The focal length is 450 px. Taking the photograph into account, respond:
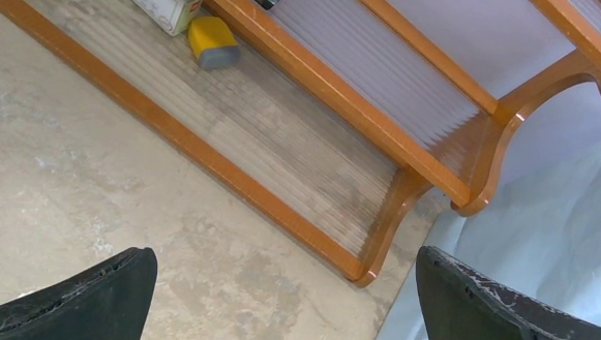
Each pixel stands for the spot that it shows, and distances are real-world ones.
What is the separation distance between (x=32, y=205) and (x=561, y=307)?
1.304 feet

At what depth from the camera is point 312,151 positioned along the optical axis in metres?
0.51

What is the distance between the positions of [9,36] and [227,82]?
0.20 metres

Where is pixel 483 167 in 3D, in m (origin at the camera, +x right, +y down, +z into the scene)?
(0.160, -0.002, 0.386)

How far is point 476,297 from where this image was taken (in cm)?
9.9

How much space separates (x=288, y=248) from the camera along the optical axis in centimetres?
44.7

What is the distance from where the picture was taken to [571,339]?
0.248 ft

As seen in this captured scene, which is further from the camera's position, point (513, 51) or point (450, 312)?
point (513, 51)

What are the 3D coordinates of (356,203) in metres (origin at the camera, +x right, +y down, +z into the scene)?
(0.065, 0.039, 0.515)

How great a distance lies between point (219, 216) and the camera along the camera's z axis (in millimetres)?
425

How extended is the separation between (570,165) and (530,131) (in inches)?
3.21

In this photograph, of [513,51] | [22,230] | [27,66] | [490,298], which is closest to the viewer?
[490,298]

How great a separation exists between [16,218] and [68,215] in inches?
1.43

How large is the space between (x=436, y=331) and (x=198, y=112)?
0.38 metres

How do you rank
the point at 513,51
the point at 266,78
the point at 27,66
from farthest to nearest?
the point at 266,78 → the point at 513,51 → the point at 27,66

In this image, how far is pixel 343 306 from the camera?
0.45m

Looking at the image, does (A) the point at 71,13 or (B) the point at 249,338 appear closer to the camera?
(B) the point at 249,338

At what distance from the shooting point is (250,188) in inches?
17.10

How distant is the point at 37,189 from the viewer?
14.02 inches

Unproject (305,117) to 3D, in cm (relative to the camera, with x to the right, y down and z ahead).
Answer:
(0.6, -6.2, 52.7)

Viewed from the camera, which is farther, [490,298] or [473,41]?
[473,41]

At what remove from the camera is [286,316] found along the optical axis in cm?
41.8

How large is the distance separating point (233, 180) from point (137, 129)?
0.330 ft
